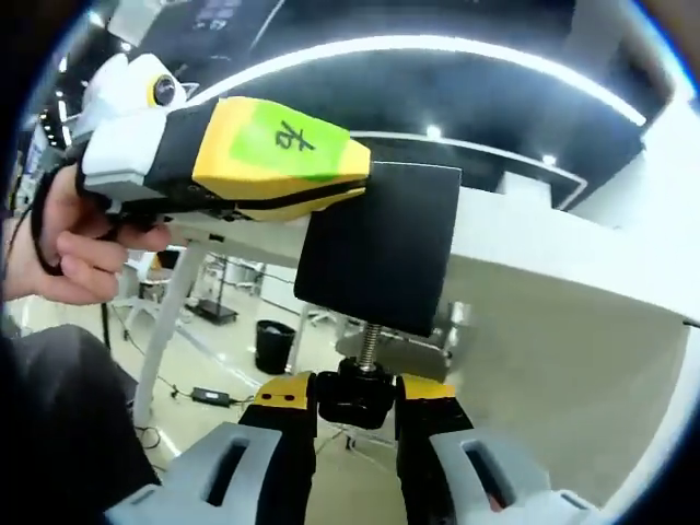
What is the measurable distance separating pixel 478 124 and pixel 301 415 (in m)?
3.116

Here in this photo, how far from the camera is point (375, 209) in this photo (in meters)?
0.072

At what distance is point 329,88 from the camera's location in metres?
2.230

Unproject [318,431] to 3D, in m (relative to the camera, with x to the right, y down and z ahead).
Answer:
(-0.179, 0.726, 0.790)

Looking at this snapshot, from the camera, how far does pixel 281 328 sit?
1.332 m

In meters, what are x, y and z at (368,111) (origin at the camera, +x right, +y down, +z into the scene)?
(0.098, -1.973, 2.542)

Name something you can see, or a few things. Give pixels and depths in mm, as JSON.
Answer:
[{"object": "black flat clamp fixture", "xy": [376, 259], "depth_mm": 70}, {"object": "black round screw knob", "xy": [359, 398], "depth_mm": 84}]

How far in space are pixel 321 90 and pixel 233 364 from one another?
3011 millimetres

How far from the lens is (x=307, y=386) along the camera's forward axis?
0.085m

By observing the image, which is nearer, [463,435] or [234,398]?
[463,435]

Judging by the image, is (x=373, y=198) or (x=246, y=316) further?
(x=246, y=316)

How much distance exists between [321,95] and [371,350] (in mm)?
3215

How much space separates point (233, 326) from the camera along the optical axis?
1.694 meters

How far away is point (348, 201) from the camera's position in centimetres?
7.5

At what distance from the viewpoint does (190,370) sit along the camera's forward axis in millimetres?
867

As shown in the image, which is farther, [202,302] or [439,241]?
[202,302]

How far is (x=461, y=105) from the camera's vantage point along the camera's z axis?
6.612 ft
